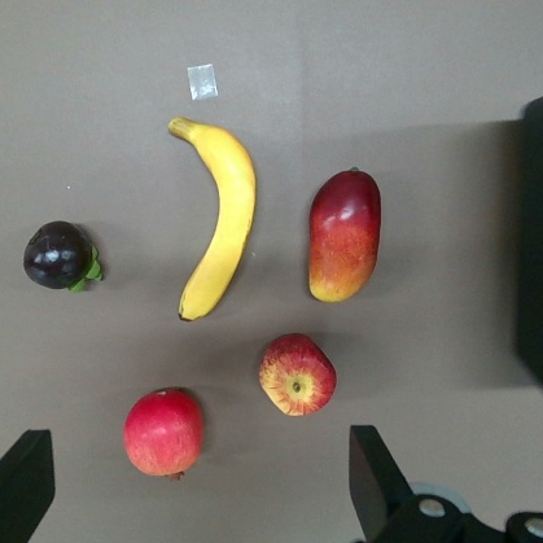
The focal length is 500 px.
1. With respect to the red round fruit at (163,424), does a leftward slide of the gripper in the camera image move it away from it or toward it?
Toward it
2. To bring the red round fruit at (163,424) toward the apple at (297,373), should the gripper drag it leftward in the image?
No
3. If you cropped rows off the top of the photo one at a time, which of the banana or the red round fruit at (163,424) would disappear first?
The banana
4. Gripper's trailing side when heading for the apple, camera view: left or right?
Left
